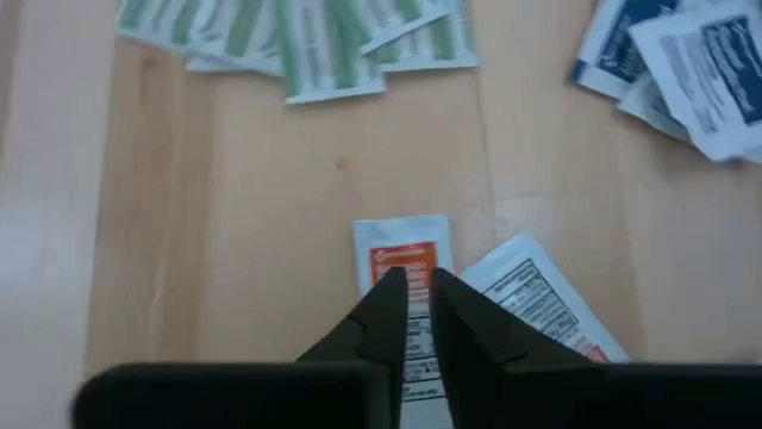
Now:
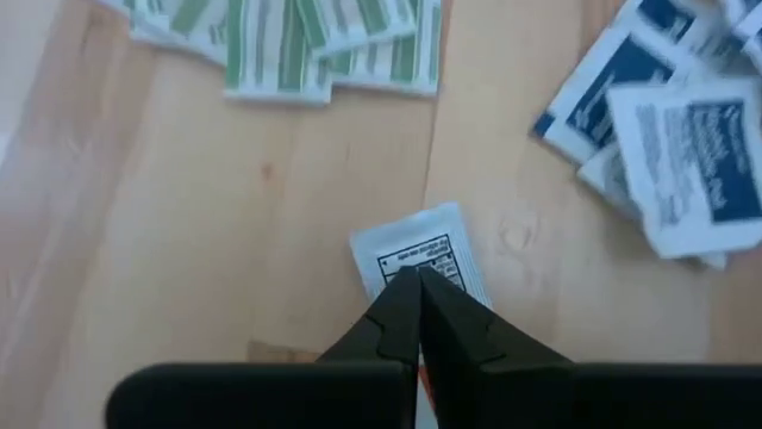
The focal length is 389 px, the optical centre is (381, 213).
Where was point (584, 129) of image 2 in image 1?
[614, 68]
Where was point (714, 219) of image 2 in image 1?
[747, 121]
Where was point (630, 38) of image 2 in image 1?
out of view
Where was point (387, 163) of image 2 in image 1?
[448, 134]
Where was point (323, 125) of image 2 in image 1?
[382, 113]
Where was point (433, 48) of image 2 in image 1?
[463, 24]
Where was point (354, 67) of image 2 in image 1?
[399, 55]
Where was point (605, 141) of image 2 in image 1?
[635, 75]
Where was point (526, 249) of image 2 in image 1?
[589, 183]
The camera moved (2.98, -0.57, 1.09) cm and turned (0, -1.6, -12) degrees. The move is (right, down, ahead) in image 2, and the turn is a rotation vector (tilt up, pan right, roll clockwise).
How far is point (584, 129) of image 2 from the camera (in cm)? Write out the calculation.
In image 1: (614, 68)
Lens distortion: small
Without the rotation = (614, 68) rotated by (0, 1.6, 12) degrees = (655, 119)
Disparity in x = 655 - 584 = 71 px
Pixels from centre = 655 - 381 = 274 px
Depth = (focal length * move right - pixels from centre * move ahead) / disparity = (389 * 2.98 - 274 * 1.09) / 71 = (1159.22 - 298.66) / 71 = 860.56 / 71 = 12.1 cm
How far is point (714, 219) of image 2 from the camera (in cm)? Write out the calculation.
In image 1: (747, 121)
Lens distortion: small
Without the rotation = (747, 121) rotated by (0, 1.6, 12) degrees = (780, 200)
Disparity in x = 780 - 714 = 66 px
Pixels from centre = 780 - 381 = 399 px
Depth = (focal length * move right - pixels from centre * move ahead) / disparity = (389 * 2.98 - 399 * 1.09) / 66 = (1159.22 - 434.91) / 66 = 724.31 / 66 = 11.0 cm
